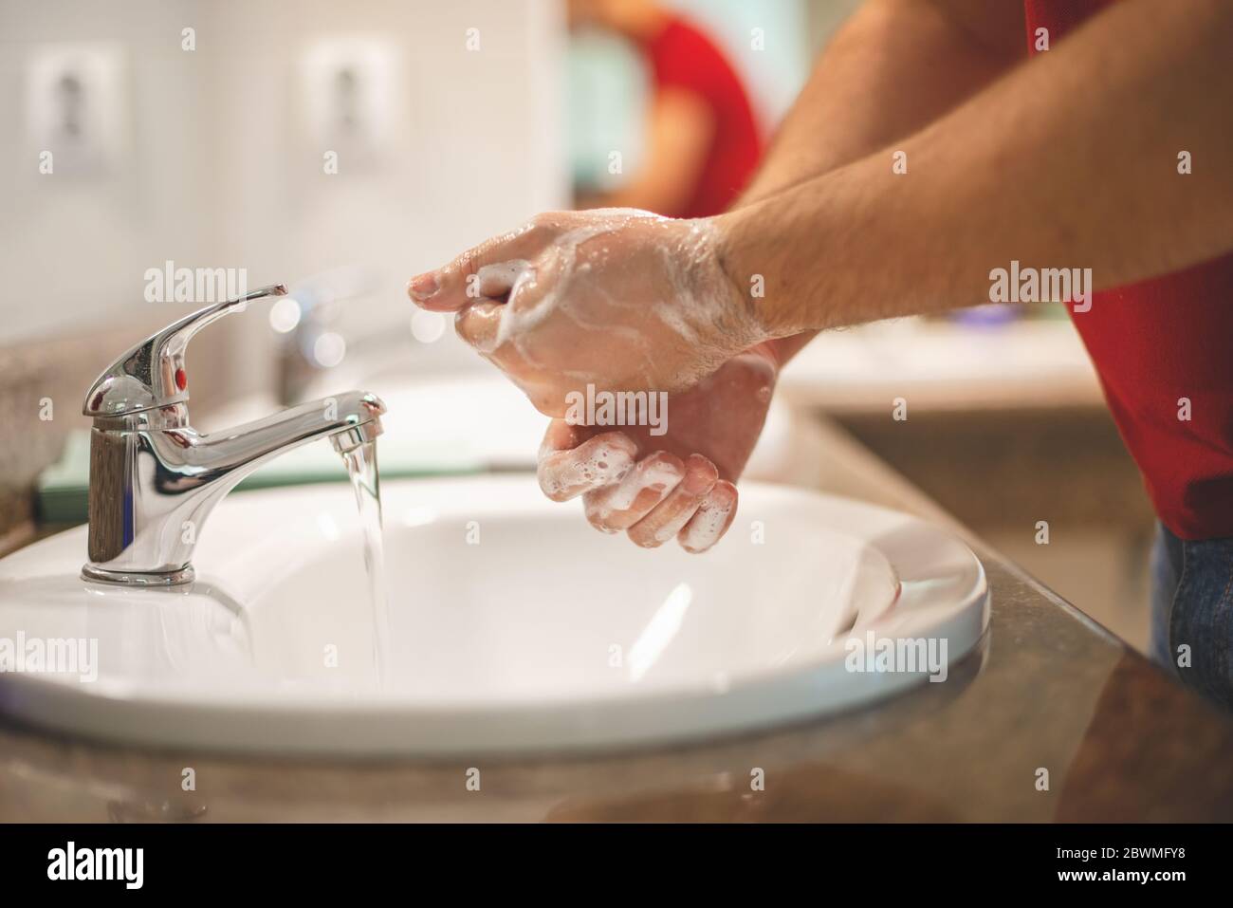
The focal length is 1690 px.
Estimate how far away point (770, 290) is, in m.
0.697
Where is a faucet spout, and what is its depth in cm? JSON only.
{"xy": [180, 458], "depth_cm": 76.2}
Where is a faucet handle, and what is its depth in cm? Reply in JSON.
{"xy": [160, 362], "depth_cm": 75.9}
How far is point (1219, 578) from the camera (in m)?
0.788
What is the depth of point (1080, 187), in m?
0.619
